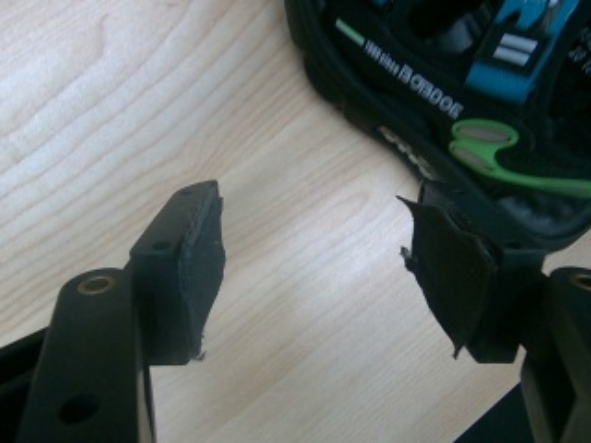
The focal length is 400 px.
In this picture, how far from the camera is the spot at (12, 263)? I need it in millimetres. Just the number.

166

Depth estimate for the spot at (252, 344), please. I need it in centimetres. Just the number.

18.2

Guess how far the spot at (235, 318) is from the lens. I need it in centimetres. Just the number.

18.1

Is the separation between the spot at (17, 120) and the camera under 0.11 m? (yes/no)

No

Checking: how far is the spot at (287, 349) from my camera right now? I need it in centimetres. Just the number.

18.5

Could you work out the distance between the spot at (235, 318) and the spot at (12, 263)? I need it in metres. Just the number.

0.097

